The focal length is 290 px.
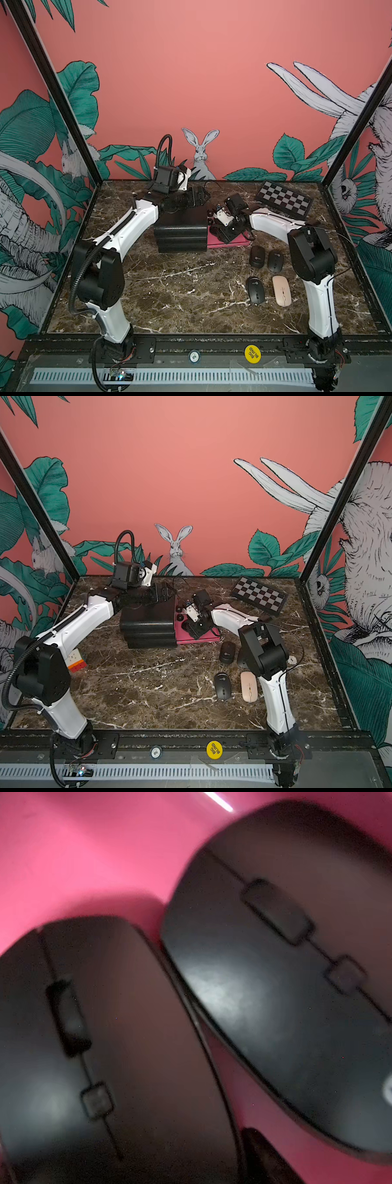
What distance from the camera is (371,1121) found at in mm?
74

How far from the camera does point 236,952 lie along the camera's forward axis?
0.07 m

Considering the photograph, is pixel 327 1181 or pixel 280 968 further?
pixel 327 1181

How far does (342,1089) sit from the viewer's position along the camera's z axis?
7.4 centimetres

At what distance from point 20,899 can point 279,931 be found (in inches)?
2.94

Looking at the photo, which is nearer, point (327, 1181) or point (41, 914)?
point (41, 914)

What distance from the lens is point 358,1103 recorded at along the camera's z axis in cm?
7.4

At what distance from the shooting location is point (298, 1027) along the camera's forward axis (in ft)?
0.24

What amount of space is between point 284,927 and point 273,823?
0.99 inches

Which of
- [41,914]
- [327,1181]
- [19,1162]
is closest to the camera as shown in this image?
[19,1162]

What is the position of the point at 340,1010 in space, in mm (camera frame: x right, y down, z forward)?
(31, 4, 74)

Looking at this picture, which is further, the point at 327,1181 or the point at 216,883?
the point at 327,1181

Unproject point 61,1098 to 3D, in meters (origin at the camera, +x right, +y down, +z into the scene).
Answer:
(-0.031, 0.023, 0.062)

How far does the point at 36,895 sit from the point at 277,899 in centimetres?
6.9

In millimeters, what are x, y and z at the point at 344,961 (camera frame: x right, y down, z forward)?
(32, -6, 74)

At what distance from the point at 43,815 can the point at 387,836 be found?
0.298ft

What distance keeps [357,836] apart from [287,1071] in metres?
0.05

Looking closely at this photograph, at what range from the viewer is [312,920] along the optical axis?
74 millimetres

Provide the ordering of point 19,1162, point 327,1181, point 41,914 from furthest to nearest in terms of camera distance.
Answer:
point 327,1181 → point 41,914 → point 19,1162

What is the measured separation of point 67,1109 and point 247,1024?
0.147 feet

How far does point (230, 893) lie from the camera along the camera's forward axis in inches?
2.95

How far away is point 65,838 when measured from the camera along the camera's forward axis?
8.3 cm

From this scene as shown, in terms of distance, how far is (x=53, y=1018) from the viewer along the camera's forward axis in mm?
65
